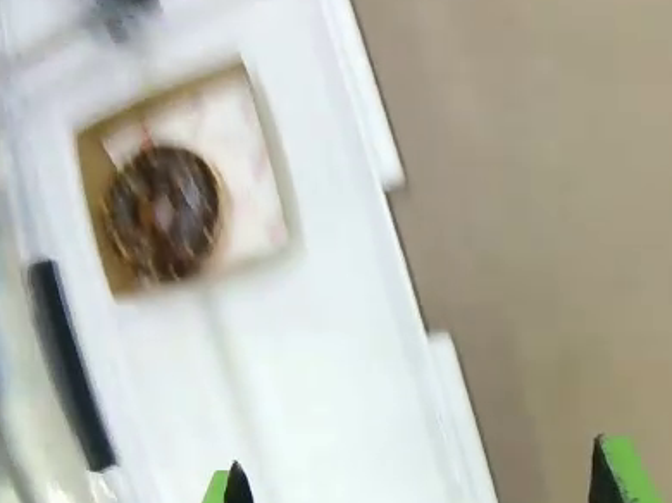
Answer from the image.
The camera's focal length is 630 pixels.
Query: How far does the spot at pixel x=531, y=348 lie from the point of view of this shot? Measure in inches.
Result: Maybe 15.4 in.
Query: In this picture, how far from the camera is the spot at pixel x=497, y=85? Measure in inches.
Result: 15.3 in, roughly.
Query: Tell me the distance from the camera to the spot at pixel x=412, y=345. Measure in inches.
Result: Somewhere near 15.7 in.
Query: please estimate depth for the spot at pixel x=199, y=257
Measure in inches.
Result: Roughly 16.2 in.
